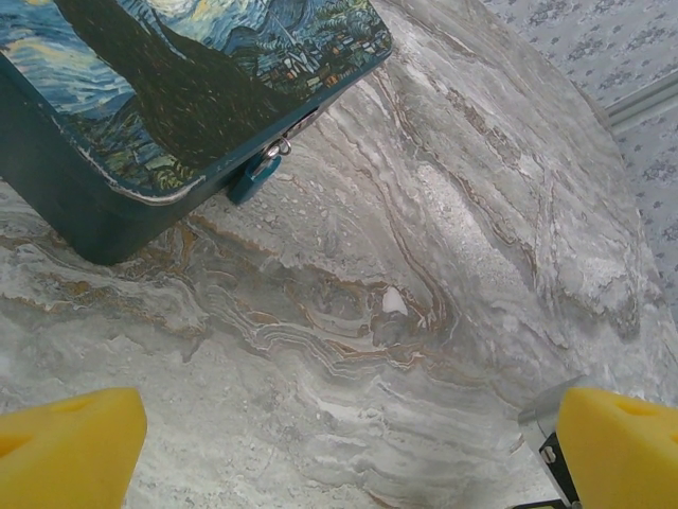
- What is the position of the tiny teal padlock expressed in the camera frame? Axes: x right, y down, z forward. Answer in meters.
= [-0.043, -0.036, 0.201]
